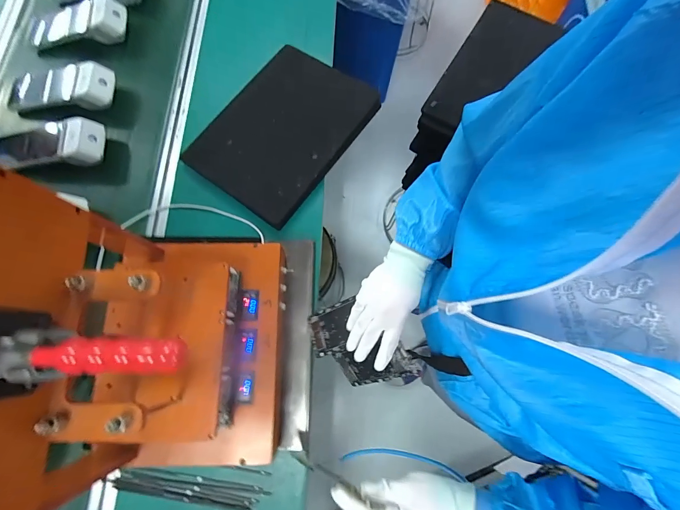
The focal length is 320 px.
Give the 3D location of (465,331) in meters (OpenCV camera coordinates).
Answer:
(0.106, 0.065, 0.272)

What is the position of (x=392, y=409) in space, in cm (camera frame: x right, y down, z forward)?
(18.8, 55.5, 114.9)

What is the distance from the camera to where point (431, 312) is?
0.460 metres

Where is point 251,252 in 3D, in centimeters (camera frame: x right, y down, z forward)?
(-14.2, -0.4, 51.3)

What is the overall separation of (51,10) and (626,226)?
1.290 metres

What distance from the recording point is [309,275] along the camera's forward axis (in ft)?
1.917

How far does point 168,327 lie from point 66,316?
0.120 metres

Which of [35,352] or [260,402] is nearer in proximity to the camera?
[35,352]

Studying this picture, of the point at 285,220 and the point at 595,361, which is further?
the point at 285,220

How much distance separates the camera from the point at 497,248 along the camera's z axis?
26.5cm

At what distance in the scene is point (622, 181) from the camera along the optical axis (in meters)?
0.194

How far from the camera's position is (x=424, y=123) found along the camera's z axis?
26.33 inches

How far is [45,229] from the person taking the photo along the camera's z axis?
33.1 cm

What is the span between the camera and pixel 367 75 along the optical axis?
1.350 m

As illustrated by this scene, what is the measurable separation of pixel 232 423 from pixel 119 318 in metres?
0.210

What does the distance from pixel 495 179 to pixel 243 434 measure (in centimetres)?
45.0

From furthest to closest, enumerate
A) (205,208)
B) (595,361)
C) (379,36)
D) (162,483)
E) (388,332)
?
(379,36) > (205,208) > (162,483) > (388,332) > (595,361)

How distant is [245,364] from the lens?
47.5cm

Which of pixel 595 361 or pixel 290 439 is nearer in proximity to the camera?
pixel 595 361

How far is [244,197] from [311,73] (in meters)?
0.296

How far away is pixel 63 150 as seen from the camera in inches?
24.72

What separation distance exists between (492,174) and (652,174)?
0.371 ft

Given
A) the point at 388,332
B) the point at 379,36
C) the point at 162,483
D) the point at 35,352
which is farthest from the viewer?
the point at 379,36
